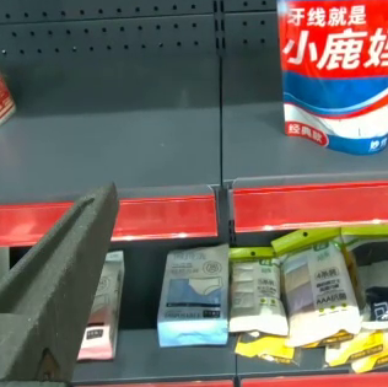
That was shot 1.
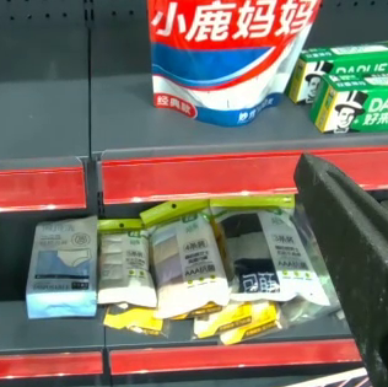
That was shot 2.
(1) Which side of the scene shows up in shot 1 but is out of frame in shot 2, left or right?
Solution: left
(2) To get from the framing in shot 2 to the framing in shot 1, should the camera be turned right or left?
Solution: left
